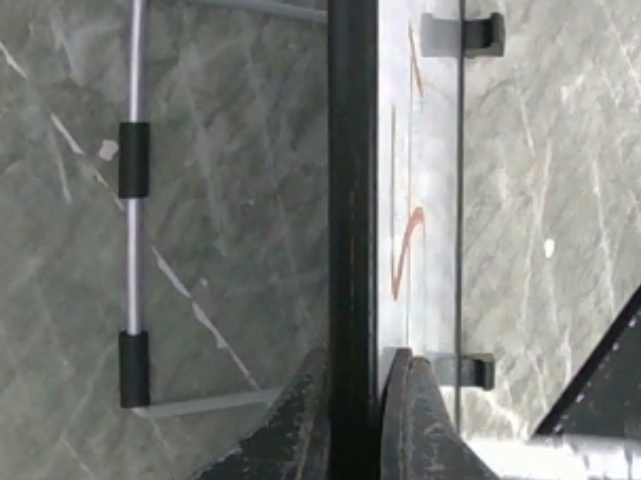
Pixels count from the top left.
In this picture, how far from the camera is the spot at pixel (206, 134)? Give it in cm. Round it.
Roughly 35 centimetres from the viewpoint.

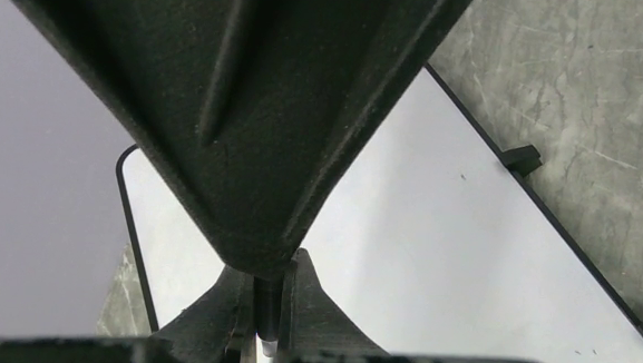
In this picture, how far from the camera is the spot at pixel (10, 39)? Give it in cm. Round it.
Roughly 54 centimetres from the viewpoint.

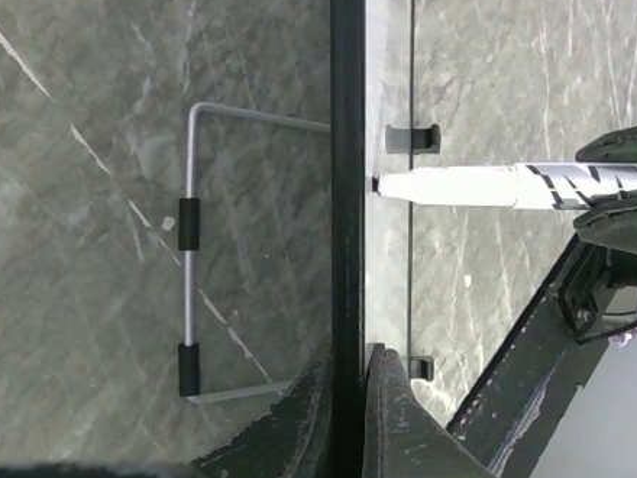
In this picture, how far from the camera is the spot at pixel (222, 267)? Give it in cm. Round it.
Roughly 34 centimetres from the viewpoint.

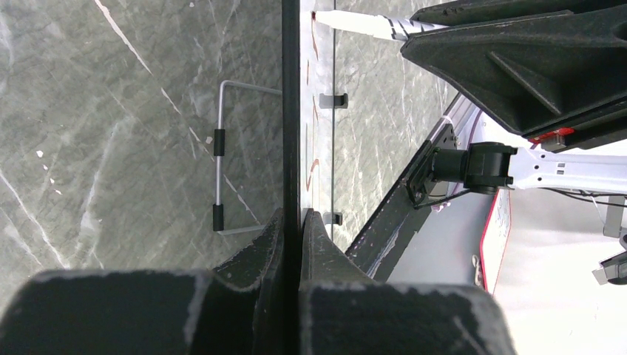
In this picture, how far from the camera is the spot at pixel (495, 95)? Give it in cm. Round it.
Roughly 16 centimetres from the viewpoint.

